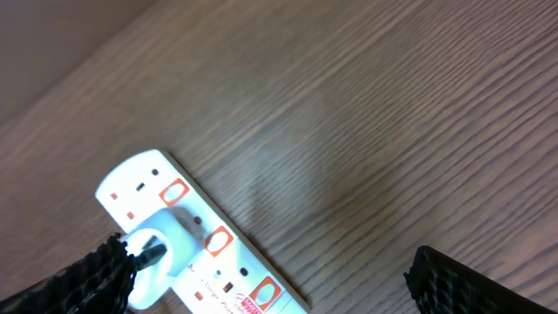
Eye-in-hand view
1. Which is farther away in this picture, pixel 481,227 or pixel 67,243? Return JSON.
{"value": "pixel 67,243"}
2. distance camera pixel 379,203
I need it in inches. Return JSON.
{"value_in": 9.4}
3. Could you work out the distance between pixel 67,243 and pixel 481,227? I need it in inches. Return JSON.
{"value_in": 14.5}
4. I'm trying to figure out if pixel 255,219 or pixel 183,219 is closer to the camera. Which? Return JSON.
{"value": "pixel 183,219"}
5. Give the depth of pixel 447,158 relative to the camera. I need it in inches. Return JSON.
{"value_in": 9.3}
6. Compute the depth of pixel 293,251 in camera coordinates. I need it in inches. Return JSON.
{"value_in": 9.5}
